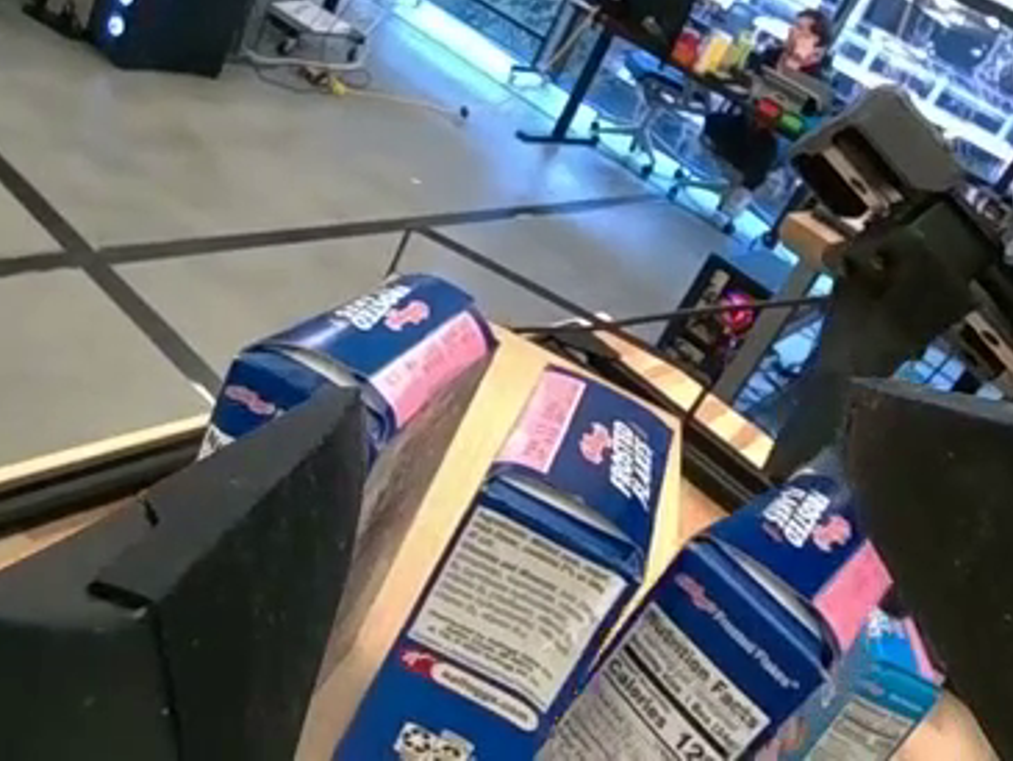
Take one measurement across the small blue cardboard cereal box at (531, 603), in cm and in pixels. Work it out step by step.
Physical size ≈ 4.0 cm
Edges: (445, 556), (600, 641)
Apparent size = √((600 - 445)² + (641 - 556)²) = 177 px
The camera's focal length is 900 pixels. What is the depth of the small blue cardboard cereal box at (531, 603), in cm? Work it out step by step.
Depth = focal length · physical size / apparent size = 900 · 4.0 / 177 = 20.3 cm
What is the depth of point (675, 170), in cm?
386.4
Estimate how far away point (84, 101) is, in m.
2.382
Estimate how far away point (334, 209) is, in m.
2.504
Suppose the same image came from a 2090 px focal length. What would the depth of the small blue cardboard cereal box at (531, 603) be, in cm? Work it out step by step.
Depth = focal length · physical size / apparent size = 2090 · 4.0 / 177 = 47.2 cm
